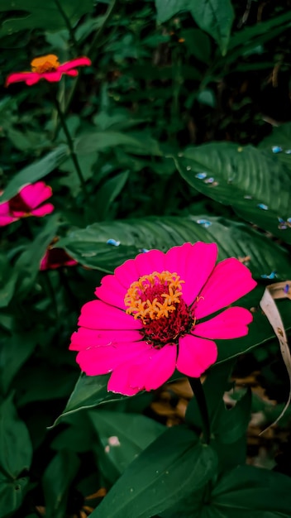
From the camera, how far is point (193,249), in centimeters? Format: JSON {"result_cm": 27.3}
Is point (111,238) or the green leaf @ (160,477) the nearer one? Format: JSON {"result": "green leaf @ (160,477)"}
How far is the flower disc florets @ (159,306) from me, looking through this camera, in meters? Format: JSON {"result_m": 0.265}
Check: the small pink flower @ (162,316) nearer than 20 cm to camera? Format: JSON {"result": false}
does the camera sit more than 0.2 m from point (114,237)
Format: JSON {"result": true}
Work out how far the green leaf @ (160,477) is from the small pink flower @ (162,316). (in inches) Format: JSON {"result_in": 2.3}
